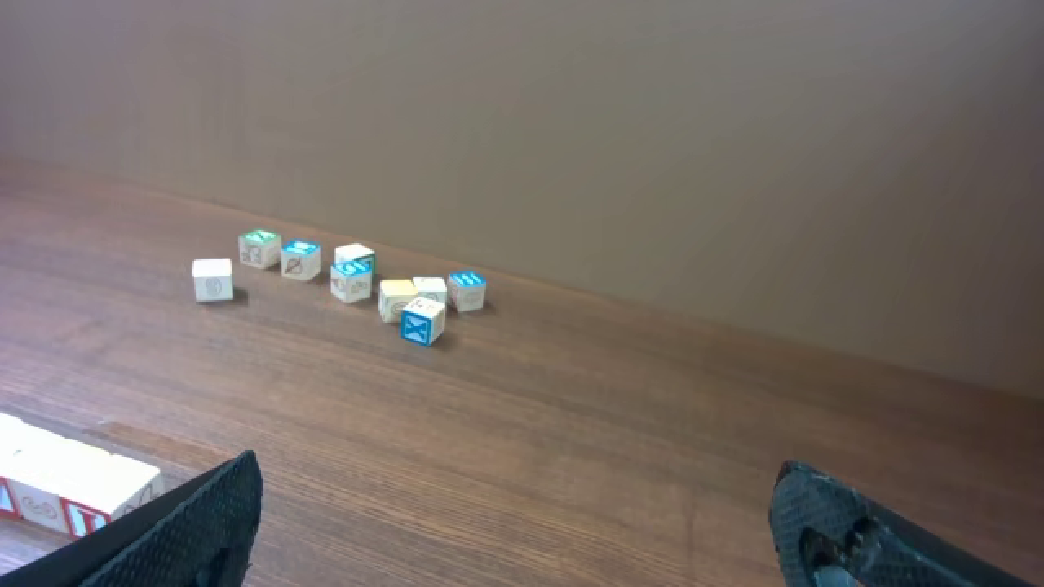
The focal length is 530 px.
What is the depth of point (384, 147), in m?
0.62
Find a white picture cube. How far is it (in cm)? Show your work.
Pixel: (212, 269)
Opposite edges: (212, 260), (212, 300)
Apparent span = 300 - 260 = 40 px
Actual span ~ 3.7 cm
Distance = focal length * actual span / apparent span = 530 * 3.7 / 40 = 49.0 cm
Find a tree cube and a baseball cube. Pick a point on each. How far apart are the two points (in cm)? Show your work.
Tree cube: at (258, 243), depth ~ 54.7 cm
Baseball cube: at (349, 274), depth ~ 51.5 cm
Gap in the image plane ~ 11.1 cm
Depth gap = 54.7 - 51.5 = 3.2 cm
Total distance = sqrt(gap in the image plane**2 + depth gap**2) = sqrt(11.1**2 + 3.2**2) = 11.6 cm
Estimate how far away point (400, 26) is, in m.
0.56
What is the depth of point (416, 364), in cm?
44.9
